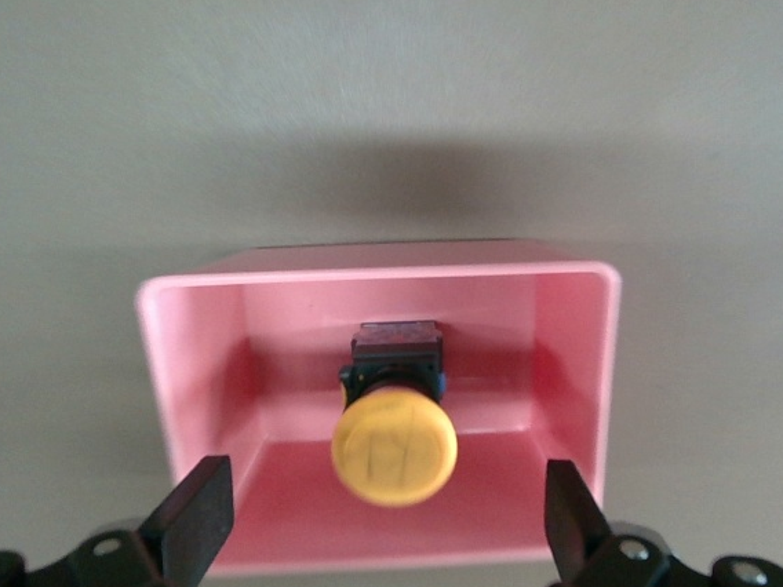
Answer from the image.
Width across the yellow button, please. I need it in cm. Tell me briefly. Something like 3.8cm.
